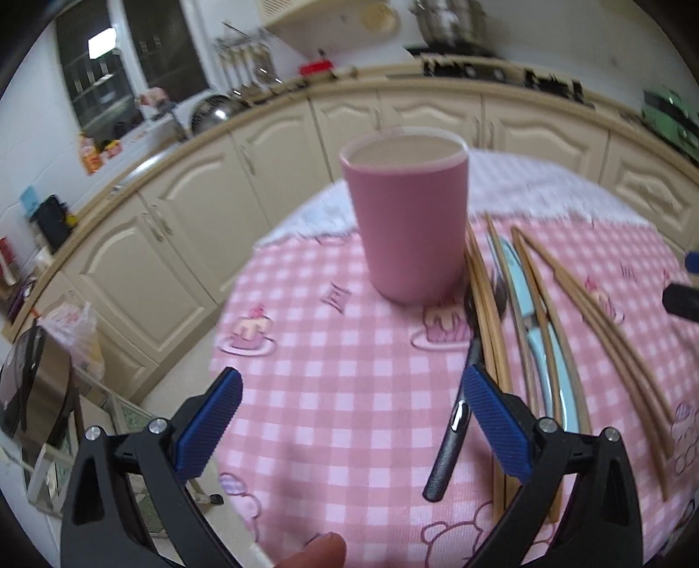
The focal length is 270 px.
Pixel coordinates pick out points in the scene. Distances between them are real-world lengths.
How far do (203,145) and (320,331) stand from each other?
993mm

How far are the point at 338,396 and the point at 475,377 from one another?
9.2 cm

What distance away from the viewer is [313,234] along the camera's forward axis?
0.920ft

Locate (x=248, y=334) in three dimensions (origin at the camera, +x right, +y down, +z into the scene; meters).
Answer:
(-0.086, 0.035, 0.211)

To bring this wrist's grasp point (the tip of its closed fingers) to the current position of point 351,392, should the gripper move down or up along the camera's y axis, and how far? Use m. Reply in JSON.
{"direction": "down", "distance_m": 0.029}

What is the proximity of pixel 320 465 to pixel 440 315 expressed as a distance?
131 mm

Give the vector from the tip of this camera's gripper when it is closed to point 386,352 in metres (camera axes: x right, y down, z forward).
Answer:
(0.024, 0.006, 0.048)

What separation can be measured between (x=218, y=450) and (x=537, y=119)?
37.27 inches

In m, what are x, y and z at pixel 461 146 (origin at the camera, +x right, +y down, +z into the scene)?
(0.072, -0.097, 0.149)

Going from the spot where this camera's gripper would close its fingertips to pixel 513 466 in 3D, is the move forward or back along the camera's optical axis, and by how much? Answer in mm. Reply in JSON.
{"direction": "back", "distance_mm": 69}

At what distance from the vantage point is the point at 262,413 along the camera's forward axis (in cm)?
16.3

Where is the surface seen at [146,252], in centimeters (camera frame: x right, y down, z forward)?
(-78.0, -15.1, 79.2)

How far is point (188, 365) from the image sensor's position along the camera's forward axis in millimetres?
1055

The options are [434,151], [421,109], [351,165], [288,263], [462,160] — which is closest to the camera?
[462,160]

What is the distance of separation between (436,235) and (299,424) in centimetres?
14.3

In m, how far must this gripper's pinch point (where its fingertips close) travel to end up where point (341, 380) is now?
0.047

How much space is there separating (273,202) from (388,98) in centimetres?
68.7

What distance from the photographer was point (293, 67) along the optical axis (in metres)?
1.334

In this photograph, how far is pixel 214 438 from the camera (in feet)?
0.256

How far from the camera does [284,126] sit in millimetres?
1011

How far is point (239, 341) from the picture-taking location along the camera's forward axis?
0.684ft

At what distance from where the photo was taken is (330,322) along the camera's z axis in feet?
0.668

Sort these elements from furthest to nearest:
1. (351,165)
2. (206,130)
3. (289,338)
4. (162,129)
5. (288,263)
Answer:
(162,129)
(206,130)
(288,263)
(289,338)
(351,165)

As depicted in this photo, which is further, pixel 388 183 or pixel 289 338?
pixel 289 338

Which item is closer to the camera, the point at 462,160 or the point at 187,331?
the point at 462,160

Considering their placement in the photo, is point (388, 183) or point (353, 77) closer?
point (388, 183)

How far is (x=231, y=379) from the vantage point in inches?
3.91
